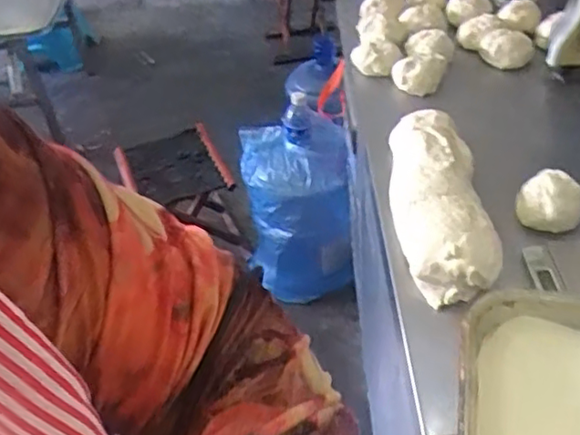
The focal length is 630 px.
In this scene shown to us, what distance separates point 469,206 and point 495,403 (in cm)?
27.0

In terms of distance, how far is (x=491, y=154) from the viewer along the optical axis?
0.879 m

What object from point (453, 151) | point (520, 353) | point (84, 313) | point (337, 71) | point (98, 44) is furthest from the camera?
point (98, 44)

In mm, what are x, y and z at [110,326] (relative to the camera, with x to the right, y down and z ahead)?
(-69, 42, 248)

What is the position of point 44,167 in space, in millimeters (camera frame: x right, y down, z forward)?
(-91, -19, 238)

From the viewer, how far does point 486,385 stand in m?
0.423

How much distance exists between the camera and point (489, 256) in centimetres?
60.3

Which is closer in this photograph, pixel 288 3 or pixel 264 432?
pixel 264 432

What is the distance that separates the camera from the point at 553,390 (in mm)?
406

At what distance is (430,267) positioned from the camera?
604 mm

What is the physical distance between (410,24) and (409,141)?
1.145ft

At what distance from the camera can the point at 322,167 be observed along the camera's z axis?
1.428 m

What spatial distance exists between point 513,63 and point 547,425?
0.636 meters

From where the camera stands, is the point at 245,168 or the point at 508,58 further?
the point at 245,168

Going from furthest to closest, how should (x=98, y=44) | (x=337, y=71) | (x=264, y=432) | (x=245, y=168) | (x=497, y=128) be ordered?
(x=98, y=44)
(x=337, y=71)
(x=245, y=168)
(x=497, y=128)
(x=264, y=432)

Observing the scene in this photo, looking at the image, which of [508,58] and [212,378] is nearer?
[212,378]

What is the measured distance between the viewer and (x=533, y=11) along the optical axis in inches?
38.06

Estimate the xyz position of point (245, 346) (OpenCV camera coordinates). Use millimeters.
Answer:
(-20, 59, 289)

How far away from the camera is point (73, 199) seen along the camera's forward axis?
0.794ft

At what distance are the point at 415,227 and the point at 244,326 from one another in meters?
0.368

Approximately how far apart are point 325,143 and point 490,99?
54.7 centimetres

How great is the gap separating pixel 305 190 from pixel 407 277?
830 mm

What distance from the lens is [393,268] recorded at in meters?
0.674
